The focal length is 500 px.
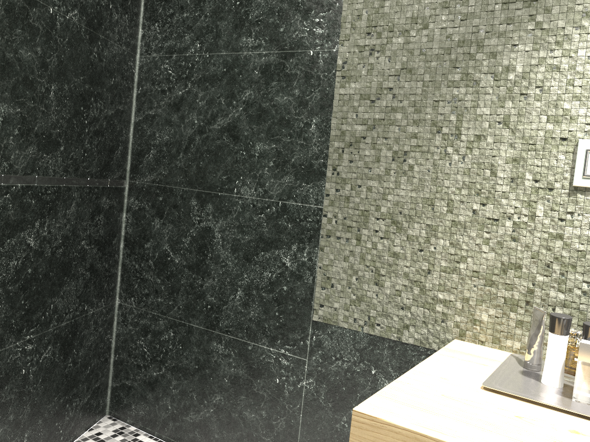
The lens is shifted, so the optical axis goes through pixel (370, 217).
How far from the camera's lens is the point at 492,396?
112 centimetres

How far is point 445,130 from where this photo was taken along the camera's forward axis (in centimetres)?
156

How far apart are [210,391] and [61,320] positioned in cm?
61

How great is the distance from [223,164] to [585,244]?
134 centimetres

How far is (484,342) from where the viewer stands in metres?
1.51

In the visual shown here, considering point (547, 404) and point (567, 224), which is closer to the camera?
point (547, 404)

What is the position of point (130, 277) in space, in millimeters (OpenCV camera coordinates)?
(-1064, 266, 2231)

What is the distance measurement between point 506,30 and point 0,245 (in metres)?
1.65

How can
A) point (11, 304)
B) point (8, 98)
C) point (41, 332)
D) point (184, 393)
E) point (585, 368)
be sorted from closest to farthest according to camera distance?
1. point (8, 98)
2. point (11, 304)
3. point (41, 332)
4. point (184, 393)
5. point (585, 368)

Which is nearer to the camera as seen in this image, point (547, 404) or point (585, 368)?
point (547, 404)

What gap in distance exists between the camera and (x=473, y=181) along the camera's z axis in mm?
1519

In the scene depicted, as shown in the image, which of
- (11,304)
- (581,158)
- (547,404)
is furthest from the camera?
(11,304)

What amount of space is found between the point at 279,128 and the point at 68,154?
75 cm

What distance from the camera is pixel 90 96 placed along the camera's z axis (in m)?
1.90

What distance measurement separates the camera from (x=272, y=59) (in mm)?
1874

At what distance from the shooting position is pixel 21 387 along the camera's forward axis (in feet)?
5.54

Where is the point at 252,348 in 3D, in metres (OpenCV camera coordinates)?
(-0.45, 0.50, 1.91)

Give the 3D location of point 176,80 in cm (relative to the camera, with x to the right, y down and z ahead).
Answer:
(-81, -57, 210)

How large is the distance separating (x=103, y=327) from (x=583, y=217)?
78.0 inches

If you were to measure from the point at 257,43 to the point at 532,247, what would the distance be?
4.11 feet

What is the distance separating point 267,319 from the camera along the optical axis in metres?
1.88

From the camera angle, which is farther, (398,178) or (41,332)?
(41,332)

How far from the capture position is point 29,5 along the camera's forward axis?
1.53 metres
